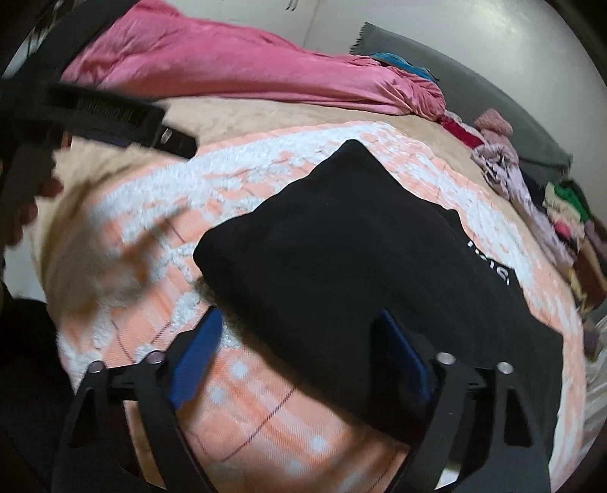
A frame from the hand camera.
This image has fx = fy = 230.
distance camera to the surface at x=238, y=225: 0.131 m
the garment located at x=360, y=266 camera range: 0.137 m
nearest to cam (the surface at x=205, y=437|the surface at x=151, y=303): The surface at x=205, y=437
